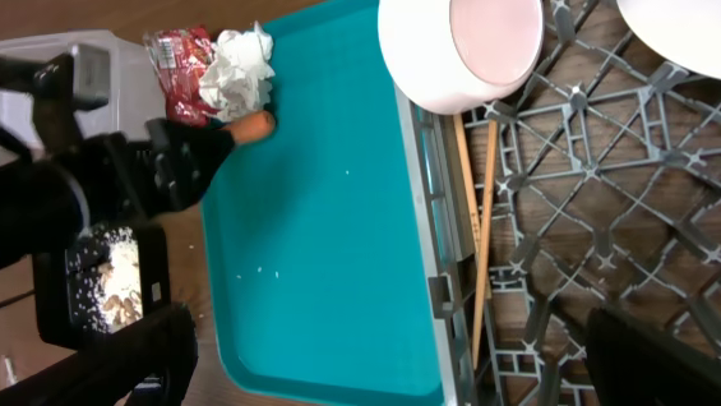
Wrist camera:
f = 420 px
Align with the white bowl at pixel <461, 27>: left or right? right
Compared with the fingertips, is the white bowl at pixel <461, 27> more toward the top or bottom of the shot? top
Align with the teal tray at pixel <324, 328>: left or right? left
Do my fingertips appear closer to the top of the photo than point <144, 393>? yes
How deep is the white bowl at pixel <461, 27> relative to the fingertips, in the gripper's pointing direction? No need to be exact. 7 inches
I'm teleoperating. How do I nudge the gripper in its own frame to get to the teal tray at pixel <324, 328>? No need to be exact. left: 3 inches, down: 10 inches and forward: 10 inches
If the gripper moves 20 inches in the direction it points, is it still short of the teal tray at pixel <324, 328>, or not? no
